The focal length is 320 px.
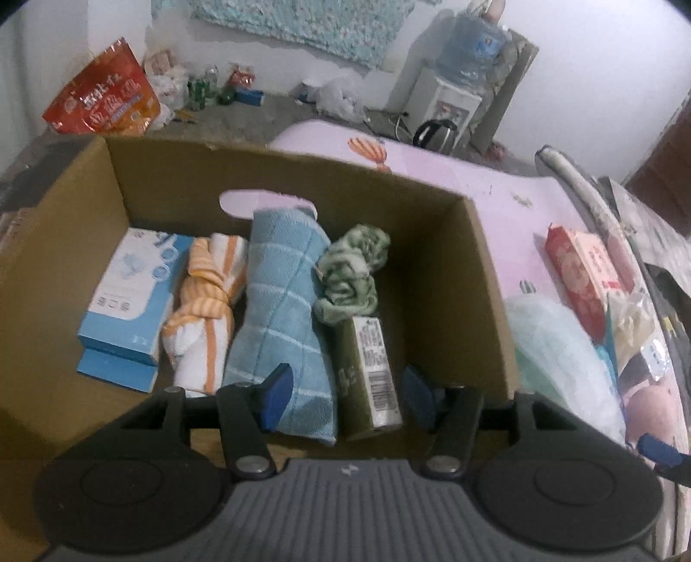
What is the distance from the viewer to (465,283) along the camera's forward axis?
0.195 m

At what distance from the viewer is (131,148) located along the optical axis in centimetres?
18.5

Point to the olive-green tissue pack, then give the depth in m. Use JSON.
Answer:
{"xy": [370, 375], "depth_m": 0.191}

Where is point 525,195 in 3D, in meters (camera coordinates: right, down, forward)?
(0.337, -0.188, 0.526)

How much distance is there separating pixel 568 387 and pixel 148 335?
28.3 centimetres

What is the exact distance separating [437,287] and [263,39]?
1617 mm

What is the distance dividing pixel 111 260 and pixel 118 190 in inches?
2.32

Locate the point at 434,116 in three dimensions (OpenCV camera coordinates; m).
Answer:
(0.433, -0.892, 1.403)

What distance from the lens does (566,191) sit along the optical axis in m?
0.558

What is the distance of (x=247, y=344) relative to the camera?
0.198m

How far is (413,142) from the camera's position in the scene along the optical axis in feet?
4.549

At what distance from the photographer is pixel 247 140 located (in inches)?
45.25

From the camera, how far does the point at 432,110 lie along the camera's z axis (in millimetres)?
1375

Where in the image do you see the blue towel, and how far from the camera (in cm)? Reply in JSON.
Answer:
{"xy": [281, 311], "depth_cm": 20.2}

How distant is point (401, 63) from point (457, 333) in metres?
1.722

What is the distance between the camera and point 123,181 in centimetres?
20.4

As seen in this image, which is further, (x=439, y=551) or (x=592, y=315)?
(x=592, y=315)

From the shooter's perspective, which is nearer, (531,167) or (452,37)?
(452,37)

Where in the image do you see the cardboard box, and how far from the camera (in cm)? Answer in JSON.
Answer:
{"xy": [484, 277], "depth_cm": 17.8}

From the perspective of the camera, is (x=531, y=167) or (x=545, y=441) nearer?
(x=545, y=441)
